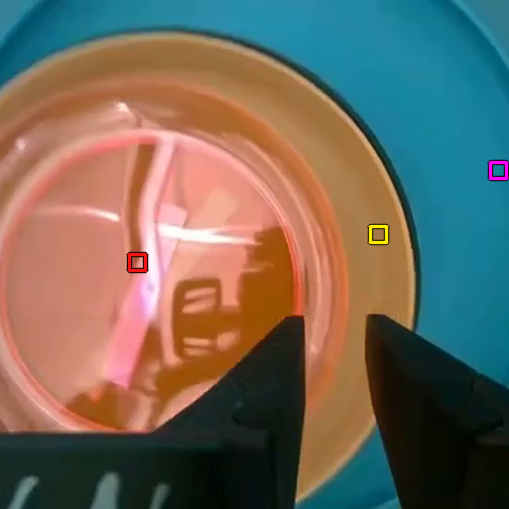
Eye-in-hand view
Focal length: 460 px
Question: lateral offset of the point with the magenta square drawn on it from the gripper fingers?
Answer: Around 7.9cm to the right.

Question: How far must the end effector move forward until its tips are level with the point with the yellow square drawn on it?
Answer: About 6.6cm along the axis.

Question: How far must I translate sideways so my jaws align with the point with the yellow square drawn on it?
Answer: Roughly 2.3cm to the right.

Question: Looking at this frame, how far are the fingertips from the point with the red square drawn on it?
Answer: Looks like 9.6cm.

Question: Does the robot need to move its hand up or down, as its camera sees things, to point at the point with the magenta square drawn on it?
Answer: Move up in the image.

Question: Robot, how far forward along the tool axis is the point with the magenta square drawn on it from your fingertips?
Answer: It's 9.9cm.

